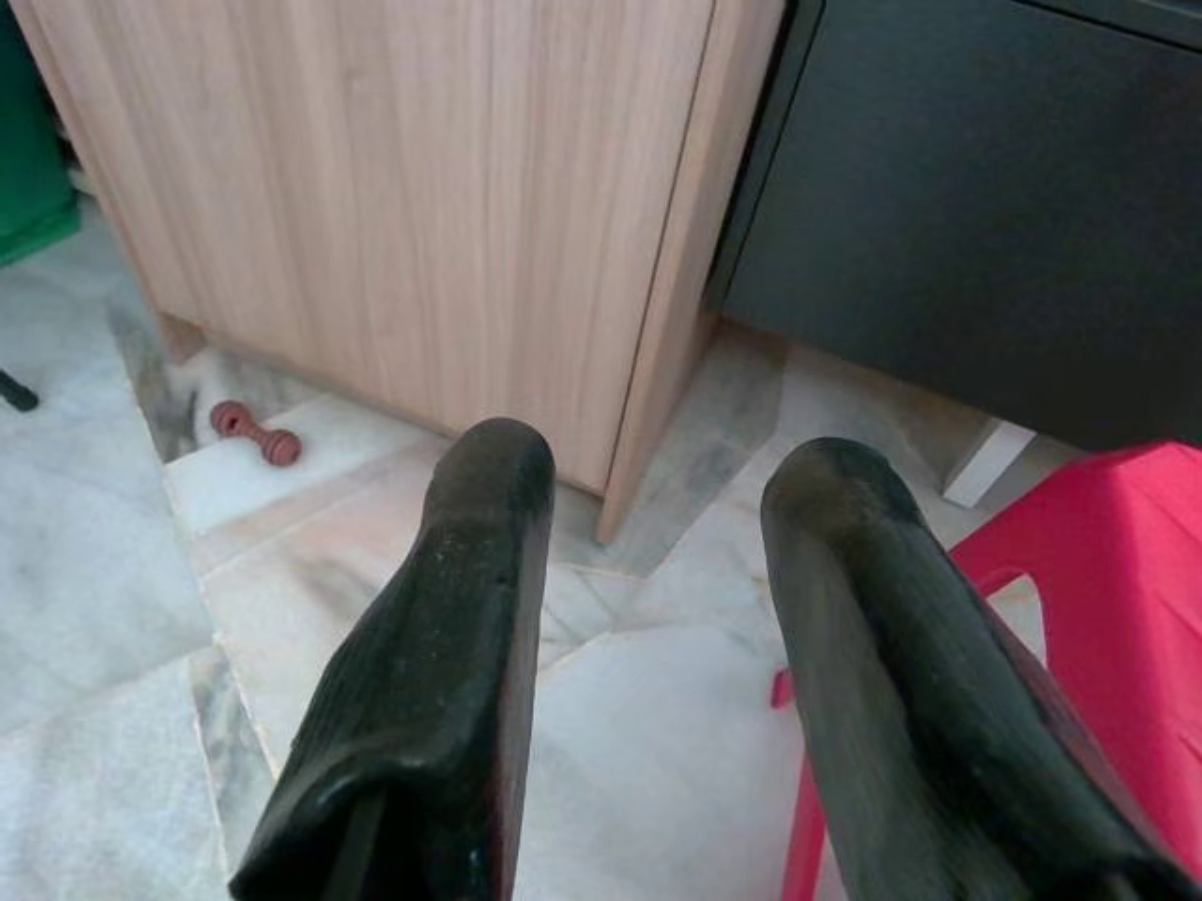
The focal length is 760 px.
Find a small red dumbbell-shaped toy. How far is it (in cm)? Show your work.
Location: (231, 417)
Edges: (212, 408), (297, 457)
Span in pixels = √((297 − 212)² + (457 − 408)²) = 98 px
True span ≈ 10.8 cm
Depth = focal length × true span / span in pixels = 760 × 10.8 / 98 = 83.8 cm
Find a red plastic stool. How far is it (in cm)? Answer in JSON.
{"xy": [1109, 535], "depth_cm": 34.6}
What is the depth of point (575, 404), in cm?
66.3
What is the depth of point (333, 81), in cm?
52.5
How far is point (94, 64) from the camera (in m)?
0.597
